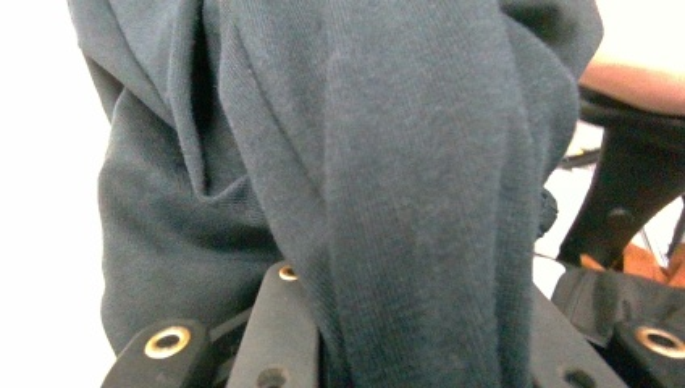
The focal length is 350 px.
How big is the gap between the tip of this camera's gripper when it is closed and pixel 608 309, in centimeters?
27.9

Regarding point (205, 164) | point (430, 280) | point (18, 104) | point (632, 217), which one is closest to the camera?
point (430, 280)

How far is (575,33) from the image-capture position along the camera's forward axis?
0.287 feet

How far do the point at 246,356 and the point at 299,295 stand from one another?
0.019m

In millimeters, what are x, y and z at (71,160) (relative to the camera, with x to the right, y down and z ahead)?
(-195, -24, 250)

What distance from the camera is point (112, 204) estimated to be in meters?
0.105

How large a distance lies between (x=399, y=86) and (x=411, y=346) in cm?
4.3

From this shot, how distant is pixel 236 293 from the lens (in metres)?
0.101

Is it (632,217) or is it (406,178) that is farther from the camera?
(632,217)

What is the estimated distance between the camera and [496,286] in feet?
0.191

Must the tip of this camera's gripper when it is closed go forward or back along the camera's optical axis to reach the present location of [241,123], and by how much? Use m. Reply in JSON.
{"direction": "back", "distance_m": 0.042}

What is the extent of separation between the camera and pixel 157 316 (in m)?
0.102

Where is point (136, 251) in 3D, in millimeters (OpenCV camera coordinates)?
(-61, 17, 103)

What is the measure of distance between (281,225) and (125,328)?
0.236 ft

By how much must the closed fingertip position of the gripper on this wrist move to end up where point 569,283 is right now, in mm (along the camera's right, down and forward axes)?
(192, 72, 196)

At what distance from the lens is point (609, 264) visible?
424mm

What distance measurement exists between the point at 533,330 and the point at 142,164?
4.28 inches

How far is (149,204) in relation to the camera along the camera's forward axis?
0.103 metres

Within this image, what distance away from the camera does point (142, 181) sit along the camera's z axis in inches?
4.06

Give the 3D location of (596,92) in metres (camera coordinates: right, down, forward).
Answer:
(0.222, -0.088, 0.303)

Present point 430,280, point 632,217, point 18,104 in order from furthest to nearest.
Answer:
point 632,217, point 18,104, point 430,280

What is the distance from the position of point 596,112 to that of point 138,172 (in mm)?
363

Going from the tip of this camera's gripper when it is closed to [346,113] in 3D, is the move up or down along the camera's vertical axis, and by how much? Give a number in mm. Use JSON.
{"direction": "up", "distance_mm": 21}

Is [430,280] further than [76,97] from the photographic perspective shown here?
No

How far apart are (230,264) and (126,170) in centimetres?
4.2

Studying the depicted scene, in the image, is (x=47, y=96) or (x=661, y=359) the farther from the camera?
(x=47, y=96)

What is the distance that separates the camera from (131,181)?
4.07 inches
